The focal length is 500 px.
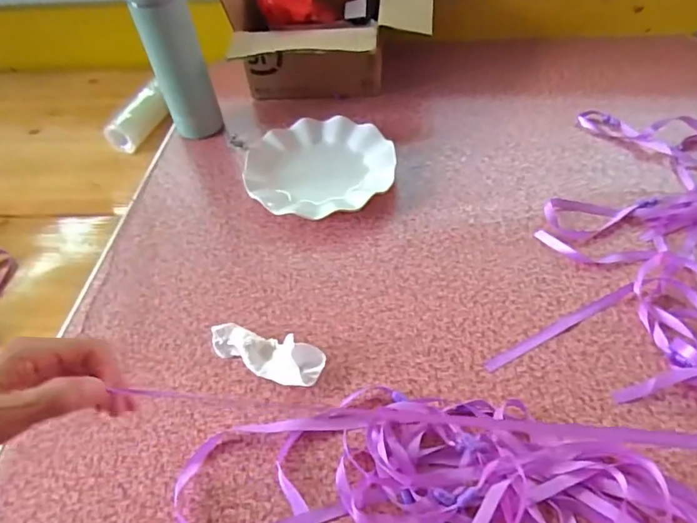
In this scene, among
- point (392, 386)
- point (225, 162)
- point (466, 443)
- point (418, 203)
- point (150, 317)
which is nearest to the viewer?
point (466, 443)

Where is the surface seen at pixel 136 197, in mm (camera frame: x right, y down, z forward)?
(-262, -79, 619)

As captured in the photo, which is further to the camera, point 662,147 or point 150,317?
point 662,147

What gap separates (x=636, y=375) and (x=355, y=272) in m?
0.272

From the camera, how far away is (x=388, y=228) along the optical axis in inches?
22.21

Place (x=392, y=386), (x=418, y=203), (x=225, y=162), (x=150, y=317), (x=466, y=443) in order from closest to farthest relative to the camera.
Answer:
(x=466, y=443)
(x=392, y=386)
(x=150, y=317)
(x=418, y=203)
(x=225, y=162)

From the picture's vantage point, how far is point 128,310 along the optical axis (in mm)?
511

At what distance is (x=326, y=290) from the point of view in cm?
51.3

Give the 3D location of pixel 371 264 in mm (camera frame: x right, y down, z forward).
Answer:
(24, 4, 531)

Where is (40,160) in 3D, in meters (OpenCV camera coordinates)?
(-0.453, -0.148, 0.737)

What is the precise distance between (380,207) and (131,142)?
38.4cm

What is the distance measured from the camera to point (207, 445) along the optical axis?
418mm

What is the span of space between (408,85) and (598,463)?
22.84 inches

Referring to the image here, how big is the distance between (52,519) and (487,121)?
64.2 centimetres

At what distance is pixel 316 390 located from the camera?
44.3 centimetres

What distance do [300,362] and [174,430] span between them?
0.122m

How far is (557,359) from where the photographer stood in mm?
445

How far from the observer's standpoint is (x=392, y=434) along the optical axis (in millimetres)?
403

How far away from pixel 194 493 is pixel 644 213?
52.1 centimetres

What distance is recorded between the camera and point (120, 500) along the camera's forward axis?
395 millimetres

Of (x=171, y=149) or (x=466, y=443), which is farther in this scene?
(x=171, y=149)

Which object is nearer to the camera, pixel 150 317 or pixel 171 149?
pixel 150 317

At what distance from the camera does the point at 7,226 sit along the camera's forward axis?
0.635m
